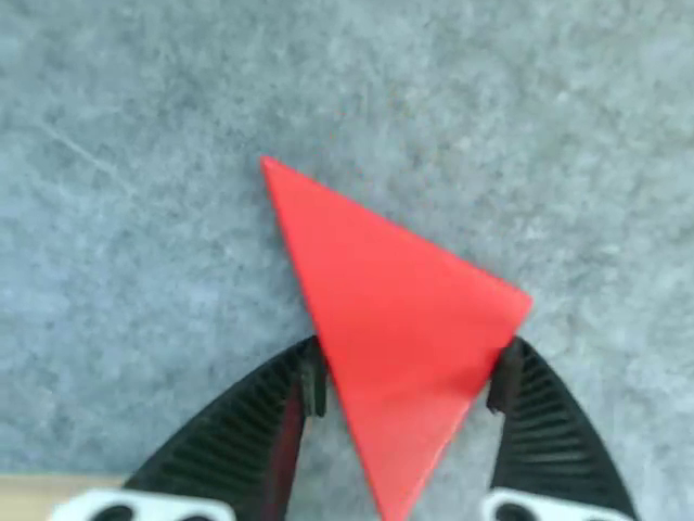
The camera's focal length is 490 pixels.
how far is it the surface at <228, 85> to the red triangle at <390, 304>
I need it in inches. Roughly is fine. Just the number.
2
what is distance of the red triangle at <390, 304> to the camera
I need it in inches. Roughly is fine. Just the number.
4
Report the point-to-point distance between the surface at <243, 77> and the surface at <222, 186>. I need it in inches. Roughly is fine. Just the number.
1
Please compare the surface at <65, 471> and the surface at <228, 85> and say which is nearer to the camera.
surface at <228, 85>
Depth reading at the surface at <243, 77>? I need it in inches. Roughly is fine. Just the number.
4
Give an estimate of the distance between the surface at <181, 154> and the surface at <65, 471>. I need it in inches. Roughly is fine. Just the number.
4
